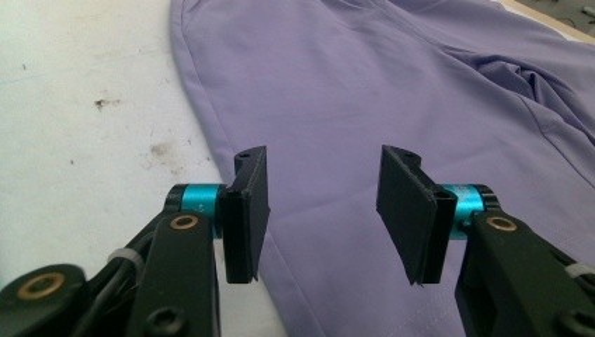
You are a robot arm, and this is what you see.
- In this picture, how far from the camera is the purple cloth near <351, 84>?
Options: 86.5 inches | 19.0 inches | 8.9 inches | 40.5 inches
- 8.9 inches
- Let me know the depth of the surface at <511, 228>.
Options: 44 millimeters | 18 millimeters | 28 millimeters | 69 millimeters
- 69 millimeters
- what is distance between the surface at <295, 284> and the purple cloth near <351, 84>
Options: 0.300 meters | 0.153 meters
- 0.153 meters
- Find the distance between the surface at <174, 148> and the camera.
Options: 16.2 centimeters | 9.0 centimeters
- 16.2 centimeters
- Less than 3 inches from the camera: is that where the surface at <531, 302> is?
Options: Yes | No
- Yes
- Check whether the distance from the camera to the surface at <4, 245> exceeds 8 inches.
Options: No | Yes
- No
